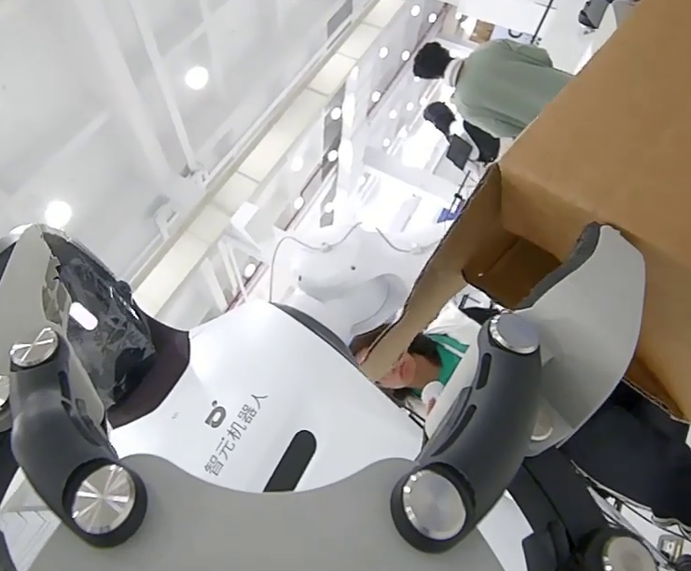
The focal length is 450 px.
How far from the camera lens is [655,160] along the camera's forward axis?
9.6cm

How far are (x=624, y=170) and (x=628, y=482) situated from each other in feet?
3.903

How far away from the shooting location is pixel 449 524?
0.064 meters

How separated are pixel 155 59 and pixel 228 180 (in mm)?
1535

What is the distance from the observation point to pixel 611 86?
0.102m

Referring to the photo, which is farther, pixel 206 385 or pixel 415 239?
pixel 415 239

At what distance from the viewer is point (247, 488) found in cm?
39.6

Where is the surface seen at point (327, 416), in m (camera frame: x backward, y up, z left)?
(-0.437, -0.116, 0.021)

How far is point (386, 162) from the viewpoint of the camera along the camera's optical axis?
6.036m

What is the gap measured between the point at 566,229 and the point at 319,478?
0.358 meters

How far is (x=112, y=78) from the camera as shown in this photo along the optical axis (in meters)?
3.204

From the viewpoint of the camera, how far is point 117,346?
50.1 cm

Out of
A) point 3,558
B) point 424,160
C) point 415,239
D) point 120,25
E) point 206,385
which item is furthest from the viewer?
point 424,160

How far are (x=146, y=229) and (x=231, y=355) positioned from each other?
4.856 meters

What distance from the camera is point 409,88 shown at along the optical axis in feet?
19.976

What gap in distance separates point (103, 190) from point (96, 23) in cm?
166.7

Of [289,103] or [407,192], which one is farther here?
[407,192]

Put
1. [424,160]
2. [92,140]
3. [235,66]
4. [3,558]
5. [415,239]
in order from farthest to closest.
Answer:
[424,160] → [235,66] → [92,140] → [415,239] → [3,558]

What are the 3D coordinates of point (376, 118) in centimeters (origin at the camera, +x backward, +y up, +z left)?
(-607.0, 235.8, -39.2)

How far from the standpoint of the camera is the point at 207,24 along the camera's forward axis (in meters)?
3.570

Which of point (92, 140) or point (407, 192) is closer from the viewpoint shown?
point (92, 140)

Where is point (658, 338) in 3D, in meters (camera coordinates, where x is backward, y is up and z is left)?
(-0.126, -0.014, -0.081)

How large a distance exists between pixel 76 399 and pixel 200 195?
494.7 cm
